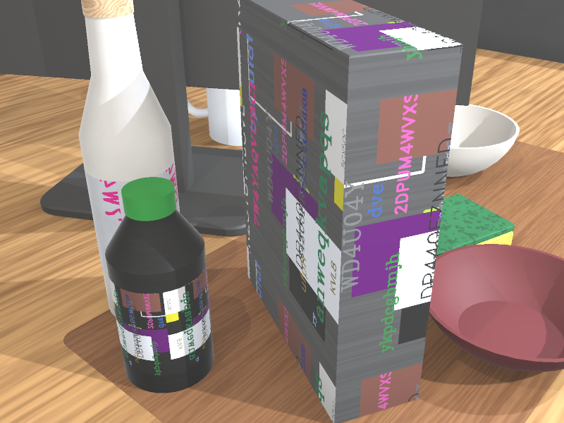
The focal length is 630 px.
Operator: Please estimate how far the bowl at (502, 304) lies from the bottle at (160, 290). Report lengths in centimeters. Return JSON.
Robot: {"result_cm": 26}
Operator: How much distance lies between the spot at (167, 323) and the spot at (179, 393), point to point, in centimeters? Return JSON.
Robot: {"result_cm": 5}
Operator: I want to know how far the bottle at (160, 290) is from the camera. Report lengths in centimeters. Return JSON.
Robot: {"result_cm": 36}
